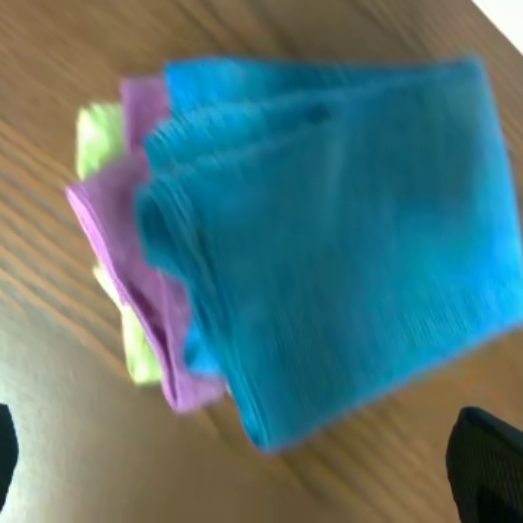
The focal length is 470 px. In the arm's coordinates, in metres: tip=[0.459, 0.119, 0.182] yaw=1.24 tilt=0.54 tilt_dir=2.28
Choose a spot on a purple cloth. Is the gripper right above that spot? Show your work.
Purple cloth: at (151, 291)
Where the gripper would land: (151, 343)
Error right in the picture ≈ 0.000 m
Error up in the picture ≈ 0.022 m
Picture right, in the arm's axes = (cos(yaw), sin(yaw)) = (cos(1.24), sin(1.24)) = (0.325, 0.946)
Picture up, in the arm's axes = (-sin(yaw), cos(yaw)) = (-0.946, 0.325)
Move = error right × picture right + error up × picture up = 0.000 × (0.325, 0.946) + 0.022 × (-0.946, 0.325) = (-0.021, 0.007) m
New position = tip + move = (0.459, 0.119) + (-0.021, 0.007) = (0.438, 0.126) m
Length of the move = √((-0.021)² + 0.007²) = 0.022 m
Lined up (within 0.02 m)? 0.022 ≥ 0.02, so no
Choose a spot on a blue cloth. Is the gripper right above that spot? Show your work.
Blue cloth: at (329, 208)
Where the gripper would land: (151, 343)
Error right in the picture ≈ 0.058 m
Error up in the picture ≈ 0.054 m
Picture right, in the arm's axes = (cos(yaw), sin(yaw)) = (cos(1.24), sin(1.24)) = (0.325, 0.946)
Picture up, in the arm's axes = (-sin(yaw), cos(yaw)) = (-0.946, 0.325)
Move = error right × picture right + error up × picture up = 0.058 × (0.325, 0.946) + 0.054 × (-0.946, 0.325) = (-0.032, 0.072) m
New position = tip + move = (0.459, 0.119) + (-0.032, 0.072) = (0.427, 0.191) m
Length of the move = √((-0.032)² + 0.072²) = 0.079 m
Lined up (within 0.02 m)? 0.079 ≥ 0.02, so no
